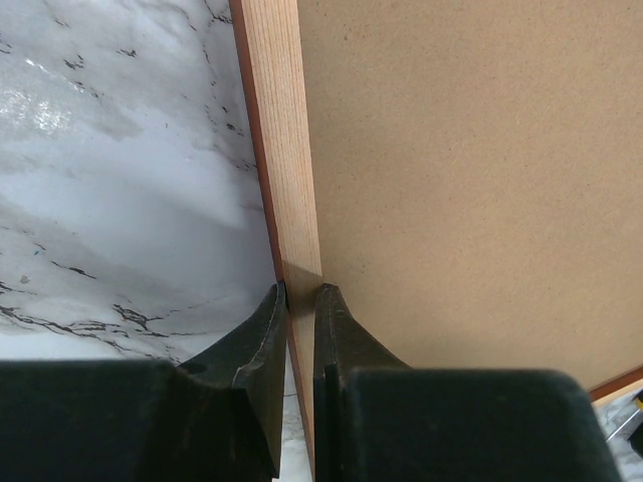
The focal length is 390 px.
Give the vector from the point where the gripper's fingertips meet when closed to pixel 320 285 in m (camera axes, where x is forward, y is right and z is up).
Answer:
(0.005, 0.005, 0.003)

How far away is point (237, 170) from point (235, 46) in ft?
0.12

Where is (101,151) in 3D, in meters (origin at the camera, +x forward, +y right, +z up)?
(0.116, -0.066, 0.028)

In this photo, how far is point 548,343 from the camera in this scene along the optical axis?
0.26 metres

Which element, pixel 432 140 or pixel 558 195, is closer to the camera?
pixel 432 140

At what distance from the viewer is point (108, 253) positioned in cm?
13.1

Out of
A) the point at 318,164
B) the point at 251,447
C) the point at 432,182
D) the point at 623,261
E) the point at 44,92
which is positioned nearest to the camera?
the point at 251,447

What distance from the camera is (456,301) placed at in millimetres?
198

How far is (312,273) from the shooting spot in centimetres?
15.0

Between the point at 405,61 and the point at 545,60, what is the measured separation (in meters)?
0.06

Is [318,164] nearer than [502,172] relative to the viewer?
Yes

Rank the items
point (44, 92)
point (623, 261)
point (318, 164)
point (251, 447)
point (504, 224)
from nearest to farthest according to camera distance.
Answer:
point (251, 447) < point (44, 92) < point (318, 164) < point (504, 224) < point (623, 261)

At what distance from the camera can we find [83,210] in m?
0.12

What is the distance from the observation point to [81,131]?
0.365ft

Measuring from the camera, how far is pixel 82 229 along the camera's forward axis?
0.12 m

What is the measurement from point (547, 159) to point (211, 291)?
154 mm

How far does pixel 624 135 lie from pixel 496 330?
11.7 cm

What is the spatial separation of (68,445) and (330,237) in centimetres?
12.4

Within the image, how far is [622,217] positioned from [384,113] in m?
0.17

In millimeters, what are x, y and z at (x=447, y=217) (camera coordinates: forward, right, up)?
(167, 52, 12)

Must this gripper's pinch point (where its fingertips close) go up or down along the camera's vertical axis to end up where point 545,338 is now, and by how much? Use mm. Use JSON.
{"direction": "down", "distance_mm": 41}

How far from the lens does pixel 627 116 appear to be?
177 mm

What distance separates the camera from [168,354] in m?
0.16

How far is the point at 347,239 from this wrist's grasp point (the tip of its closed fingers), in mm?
27

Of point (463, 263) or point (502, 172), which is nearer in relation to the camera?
point (502, 172)

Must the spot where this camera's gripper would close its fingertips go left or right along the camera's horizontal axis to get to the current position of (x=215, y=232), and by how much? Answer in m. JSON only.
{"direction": "left", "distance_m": 0.033}

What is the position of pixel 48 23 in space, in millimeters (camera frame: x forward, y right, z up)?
(98, -69, 56)
